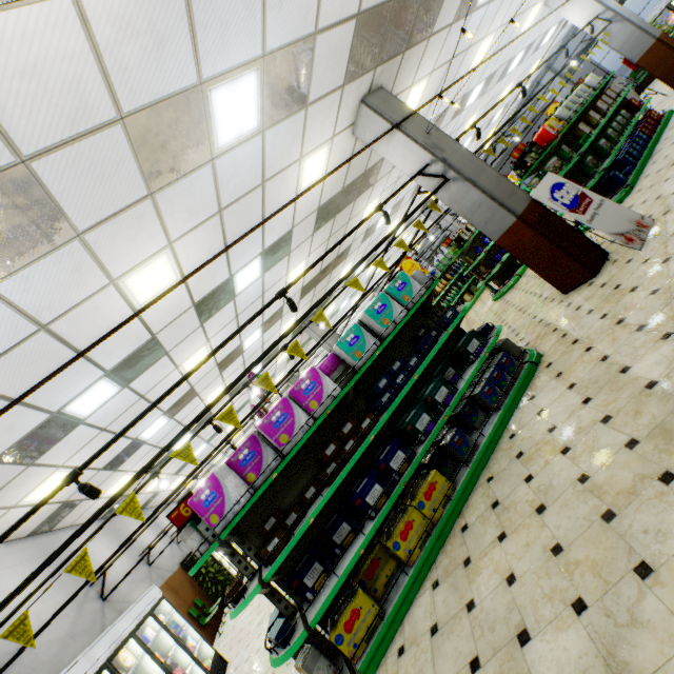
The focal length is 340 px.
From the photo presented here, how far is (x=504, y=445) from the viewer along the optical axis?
4098 millimetres

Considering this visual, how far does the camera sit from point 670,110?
29.1ft

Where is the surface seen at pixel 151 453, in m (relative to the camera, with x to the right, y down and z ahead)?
(-5.55, 3.48, 10.07)

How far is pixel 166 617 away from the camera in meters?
7.18

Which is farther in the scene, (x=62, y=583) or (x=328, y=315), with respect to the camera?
(x=328, y=315)

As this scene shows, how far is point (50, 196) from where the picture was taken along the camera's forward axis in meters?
2.98

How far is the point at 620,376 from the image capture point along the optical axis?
324 centimetres

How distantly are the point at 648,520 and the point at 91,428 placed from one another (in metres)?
7.75

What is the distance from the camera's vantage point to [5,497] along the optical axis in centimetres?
560

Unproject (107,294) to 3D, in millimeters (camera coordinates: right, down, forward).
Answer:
(-2942, -548, 4328)

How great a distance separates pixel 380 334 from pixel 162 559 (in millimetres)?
12301

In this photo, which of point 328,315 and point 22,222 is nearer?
point 22,222

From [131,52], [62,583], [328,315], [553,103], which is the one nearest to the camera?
[131,52]

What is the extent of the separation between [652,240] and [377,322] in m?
4.01

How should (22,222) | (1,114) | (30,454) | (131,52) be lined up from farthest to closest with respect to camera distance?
(30,454)
(22,222)
(131,52)
(1,114)

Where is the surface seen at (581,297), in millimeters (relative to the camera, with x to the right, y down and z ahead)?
(3885, -627, 5348)

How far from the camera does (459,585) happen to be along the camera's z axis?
3.05 metres

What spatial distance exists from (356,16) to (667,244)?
198 inches

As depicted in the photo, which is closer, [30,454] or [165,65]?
[165,65]

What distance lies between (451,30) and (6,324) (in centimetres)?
916

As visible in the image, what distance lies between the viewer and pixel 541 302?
684cm

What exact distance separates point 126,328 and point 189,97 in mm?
3314

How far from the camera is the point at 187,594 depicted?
10969 millimetres
